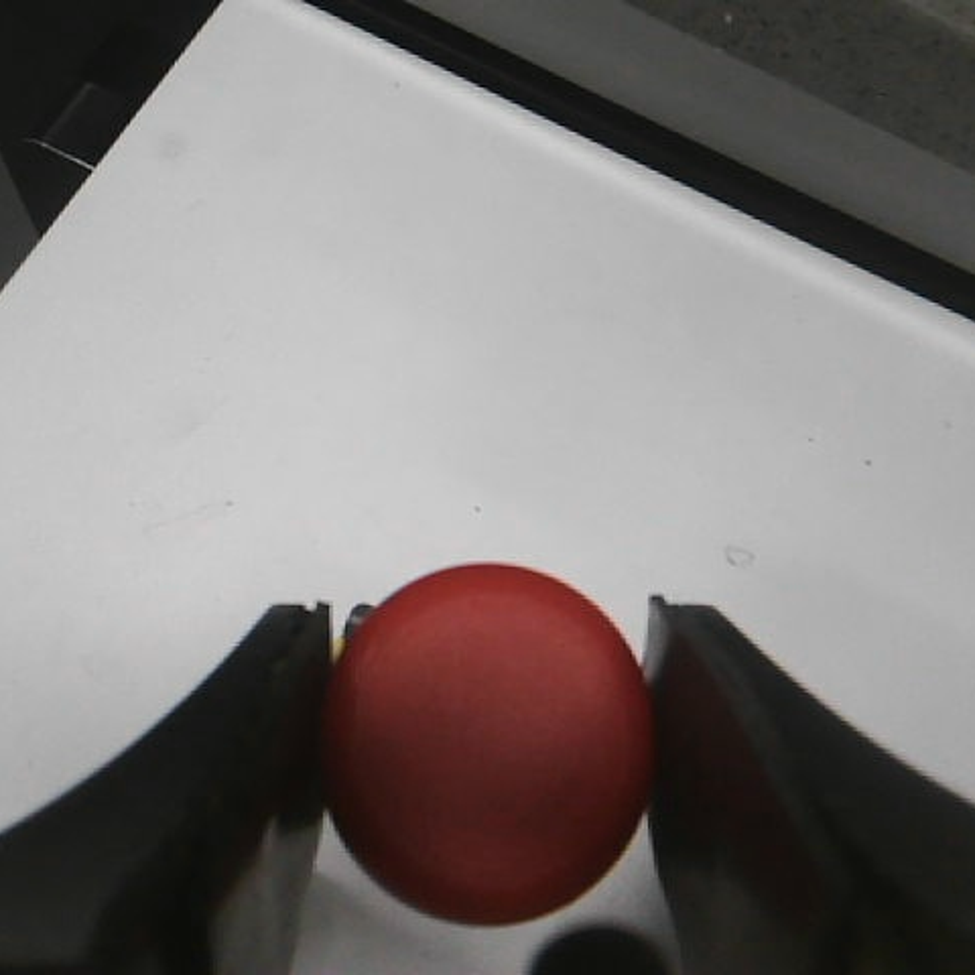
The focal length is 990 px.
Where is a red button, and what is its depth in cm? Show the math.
Pixel: (490, 770)
Edges: (487, 565), (487, 923)
Size in the image = 923 − 565 = 358 px
Physical size ≈ 3.7 cm
Depth = focal length × physical size ÷ size in the image = 990 × 3.7 ÷ 358 = 10.2 cm
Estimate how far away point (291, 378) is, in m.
0.302
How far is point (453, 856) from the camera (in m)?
0.102
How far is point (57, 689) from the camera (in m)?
0.261
